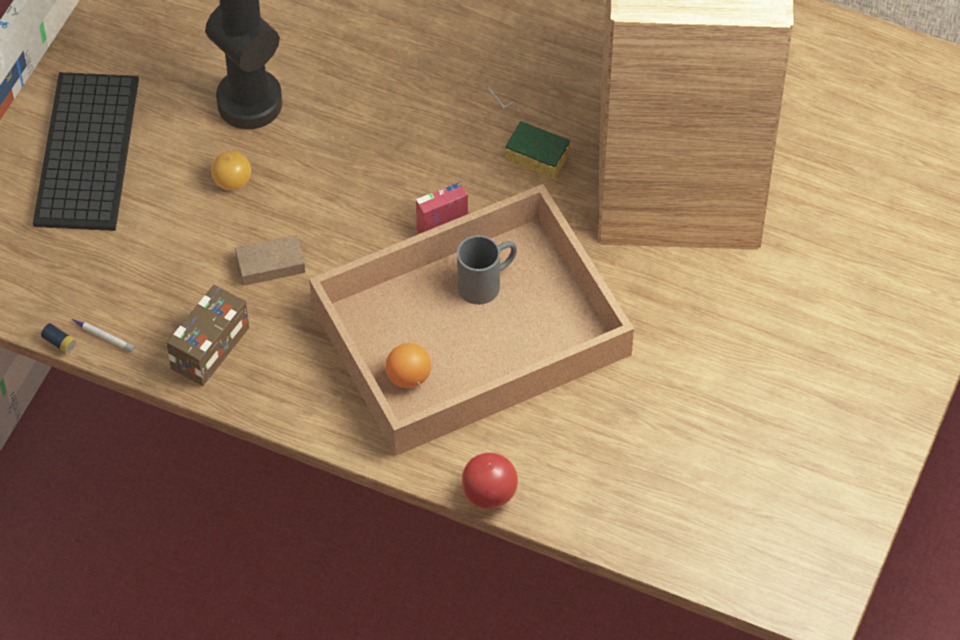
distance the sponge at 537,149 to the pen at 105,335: 0.74m
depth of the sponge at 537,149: 4.56m
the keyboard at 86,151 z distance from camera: 4.58m
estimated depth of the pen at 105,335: 4.40m
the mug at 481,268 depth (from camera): 4.47m
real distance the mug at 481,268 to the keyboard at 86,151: 0.67m
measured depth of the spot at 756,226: 4.45m
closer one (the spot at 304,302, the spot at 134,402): The spot at 304,302
